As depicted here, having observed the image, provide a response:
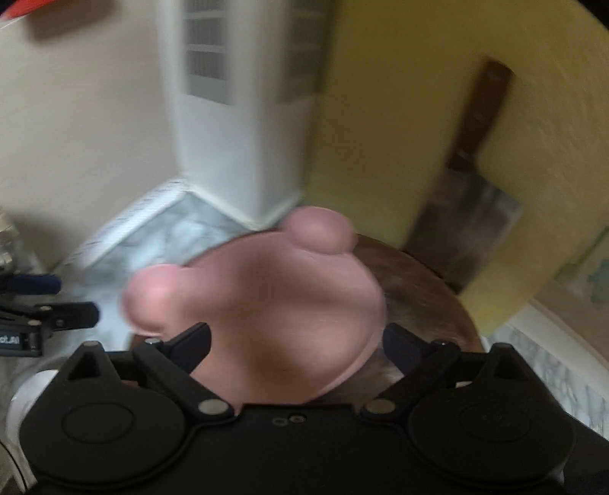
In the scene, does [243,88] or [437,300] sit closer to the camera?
[243,88]

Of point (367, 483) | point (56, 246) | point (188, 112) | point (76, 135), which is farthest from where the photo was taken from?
point (188, 112)

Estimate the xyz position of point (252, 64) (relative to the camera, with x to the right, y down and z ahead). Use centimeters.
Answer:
(-4.3, -18.0, 21.6)

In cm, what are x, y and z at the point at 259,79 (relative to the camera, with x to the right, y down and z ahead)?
(-3.7, -16.6, 22.5)

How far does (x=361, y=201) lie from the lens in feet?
1.136

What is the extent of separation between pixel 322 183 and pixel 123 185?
0.259 meters

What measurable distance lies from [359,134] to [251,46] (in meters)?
0.154

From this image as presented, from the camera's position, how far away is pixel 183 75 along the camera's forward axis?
0.269 m

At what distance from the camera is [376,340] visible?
0.222 meters

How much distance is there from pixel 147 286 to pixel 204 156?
7.61 inches

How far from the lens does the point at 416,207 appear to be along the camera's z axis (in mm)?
305

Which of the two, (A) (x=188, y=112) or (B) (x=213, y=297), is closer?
(B) (x=213, y=297)

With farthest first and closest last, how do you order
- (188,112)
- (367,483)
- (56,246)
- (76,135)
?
(188,112), (56,246), (76,135), (367,483)

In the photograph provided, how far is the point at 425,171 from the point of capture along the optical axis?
272 mm

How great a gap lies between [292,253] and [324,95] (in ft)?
0.608

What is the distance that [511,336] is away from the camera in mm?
327

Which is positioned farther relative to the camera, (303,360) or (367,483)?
(303,360)

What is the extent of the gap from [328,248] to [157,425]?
257mm

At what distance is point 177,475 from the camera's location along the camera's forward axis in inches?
1.38

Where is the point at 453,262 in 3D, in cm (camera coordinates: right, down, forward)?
(18.5, 0.5, 30.4)

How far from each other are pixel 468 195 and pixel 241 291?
0.248m

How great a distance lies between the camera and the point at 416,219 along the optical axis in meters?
0.312

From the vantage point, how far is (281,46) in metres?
0.198
